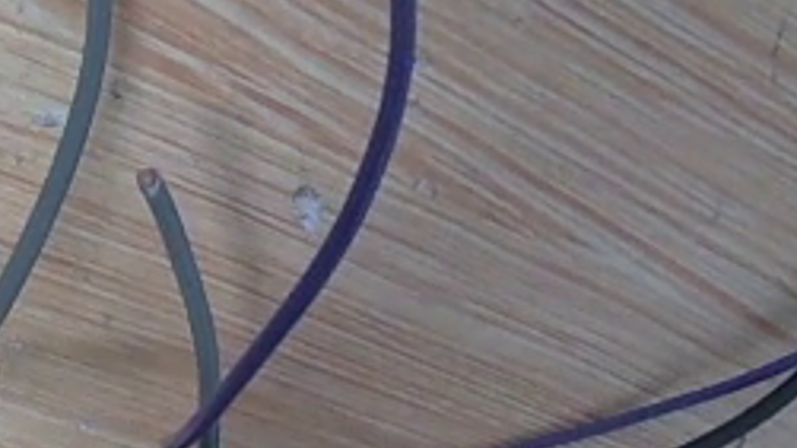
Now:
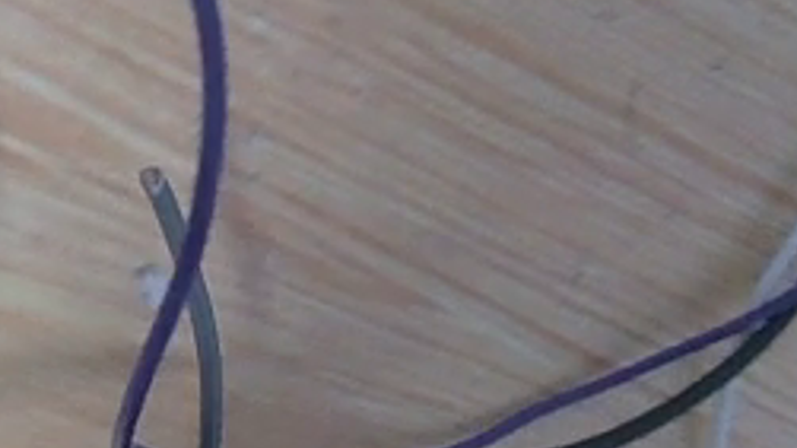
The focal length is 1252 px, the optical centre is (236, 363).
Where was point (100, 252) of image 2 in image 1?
[257, 171]
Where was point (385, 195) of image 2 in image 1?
[538, 126]
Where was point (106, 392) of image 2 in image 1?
[256, 314]
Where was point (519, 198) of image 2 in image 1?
[665, 135]
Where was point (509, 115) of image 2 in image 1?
[661, 51]
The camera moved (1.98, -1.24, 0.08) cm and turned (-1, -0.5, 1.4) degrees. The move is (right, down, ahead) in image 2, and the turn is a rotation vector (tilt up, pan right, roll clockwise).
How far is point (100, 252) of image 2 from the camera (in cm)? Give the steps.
Same point in image 1: (257, 171)
Lens distortion: small
Without the rotation = (257, 171) rotated by (1, 0.5, -1.4) degrees = (263, 148)
Shift in x = 263 - 100 = 163 px
Pixels from centre = 263 - 236 = 27 px
Depth = (focal length * move right - pixels from centre * move ahead) / shift = (1252 * 1.98 - 27 * 0.08) / 163 = (2478.96 - 2.16) / 163 = 2476.8 / 163 = 15.2 cm
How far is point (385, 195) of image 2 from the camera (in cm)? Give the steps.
Same point in image 1: (538, 126)
Lens distortion: small
Without the rotation = (538, 126) rotated by (1, 0.5, -1.4) degrees = (544, 95)
Shift in x = 544 - 385 = 159 px
Pixels from centre = 544 - 236 = 308 px
Depth = (focal length * move right - pixels from centre * move ahead) / shift = (1252 * 1.98 - 308 * 0.08) / 159 = (2478.96 - 24.64) / 159 = 2454.32 / 159 = 15.4 cm
